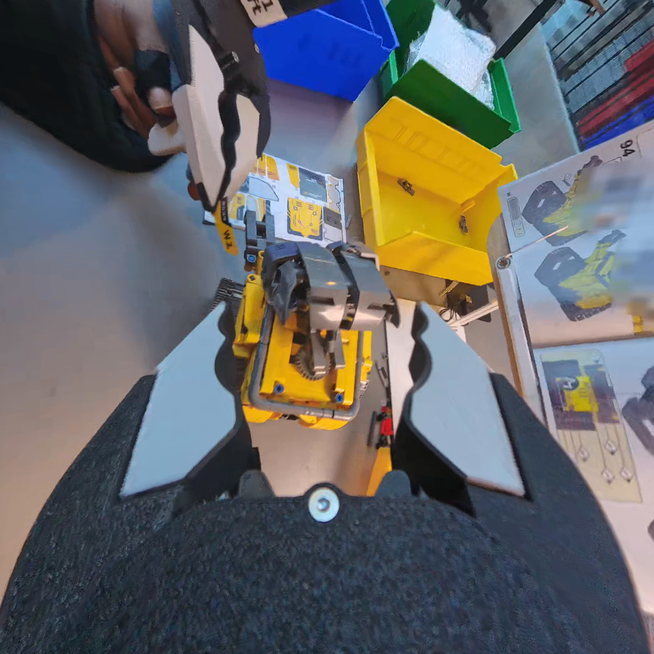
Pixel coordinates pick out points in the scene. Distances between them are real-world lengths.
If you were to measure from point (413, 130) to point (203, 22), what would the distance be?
33.9cm

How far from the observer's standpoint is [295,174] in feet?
1.281

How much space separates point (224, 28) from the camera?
181mm

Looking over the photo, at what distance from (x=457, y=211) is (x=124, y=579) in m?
0.655

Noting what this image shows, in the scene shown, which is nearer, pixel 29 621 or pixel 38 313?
pixel 29 621

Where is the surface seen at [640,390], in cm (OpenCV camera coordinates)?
(23.2, 4.7, 20.3)

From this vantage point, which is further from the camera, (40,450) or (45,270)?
(45,270)

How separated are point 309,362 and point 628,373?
243mm

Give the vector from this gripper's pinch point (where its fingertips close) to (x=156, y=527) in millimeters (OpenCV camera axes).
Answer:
(-32, 52, -101)

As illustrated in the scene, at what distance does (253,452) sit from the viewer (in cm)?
27.4

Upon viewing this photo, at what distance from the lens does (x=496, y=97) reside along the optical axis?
0.613 metres

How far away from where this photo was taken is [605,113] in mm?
3389

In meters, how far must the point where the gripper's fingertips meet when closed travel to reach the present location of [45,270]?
0.260

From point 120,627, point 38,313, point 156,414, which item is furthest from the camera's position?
point 38,313

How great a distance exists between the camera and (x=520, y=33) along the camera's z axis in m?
2.330

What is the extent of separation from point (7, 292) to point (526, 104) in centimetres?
453.1

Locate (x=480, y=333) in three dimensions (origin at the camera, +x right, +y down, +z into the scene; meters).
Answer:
(0.277, 0.012, 0.494)

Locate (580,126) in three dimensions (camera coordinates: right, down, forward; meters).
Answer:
(3.305, -2.613, 3.576)

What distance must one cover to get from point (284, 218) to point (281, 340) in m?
0.228

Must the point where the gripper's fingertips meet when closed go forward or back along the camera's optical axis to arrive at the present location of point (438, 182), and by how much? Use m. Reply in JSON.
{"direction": "forward", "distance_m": 0.359}

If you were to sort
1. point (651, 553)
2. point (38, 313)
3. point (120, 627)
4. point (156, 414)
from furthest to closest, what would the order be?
point (38, 313), point (651, 553), point (156, 414), point (120, 627)

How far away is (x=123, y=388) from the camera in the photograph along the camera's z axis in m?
0.242

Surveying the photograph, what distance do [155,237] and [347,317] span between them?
9.43 inches

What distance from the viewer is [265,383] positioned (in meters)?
0.184

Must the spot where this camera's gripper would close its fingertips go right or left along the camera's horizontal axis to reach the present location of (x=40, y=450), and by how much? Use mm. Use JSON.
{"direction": "left", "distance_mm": 219}

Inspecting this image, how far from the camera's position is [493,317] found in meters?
0.526

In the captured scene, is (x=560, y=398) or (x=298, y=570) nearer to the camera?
(x=298, y=570)
